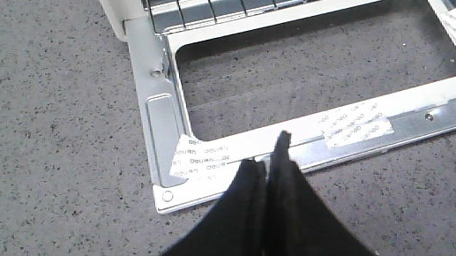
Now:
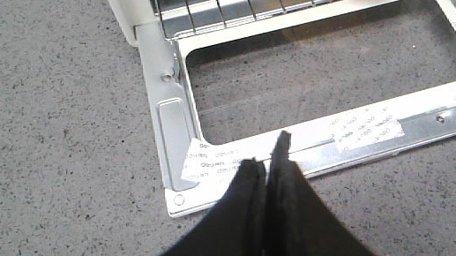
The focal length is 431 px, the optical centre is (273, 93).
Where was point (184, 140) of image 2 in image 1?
[173, 136]
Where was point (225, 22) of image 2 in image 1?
[215, 18]
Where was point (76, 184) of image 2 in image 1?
[63, 179]
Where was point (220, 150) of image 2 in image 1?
[209, 146]
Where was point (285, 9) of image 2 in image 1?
[276, 5]
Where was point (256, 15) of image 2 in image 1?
[247, 11]
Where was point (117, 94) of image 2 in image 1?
[106, 90]
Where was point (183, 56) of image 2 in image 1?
[173, 51]
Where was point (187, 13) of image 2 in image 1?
[177, 8]
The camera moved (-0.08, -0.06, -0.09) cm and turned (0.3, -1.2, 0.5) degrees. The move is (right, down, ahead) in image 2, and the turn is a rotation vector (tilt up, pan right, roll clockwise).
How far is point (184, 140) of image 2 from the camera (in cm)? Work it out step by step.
In image 1: (173, 136)
Lens distortion: small
Without the rotation = (173, 136) rotated by (-0.3, 1.2, -0.5) degrees = (183, 139)
Parallax in x = 183 - 184 = -1 px, too small to triangulate
Depth ≈ 30.8 cm
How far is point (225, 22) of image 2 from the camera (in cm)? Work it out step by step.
In image 1: (215, 18)
Lens distortion: small
Without the rotation = (215, 18) rotated by (-0.3, 1.2, -0.5) degrees = (224, 21)
Parallax in x = 224 - 225 = -1 px, too small to triangulate
Depth ≈ 35.9 cm
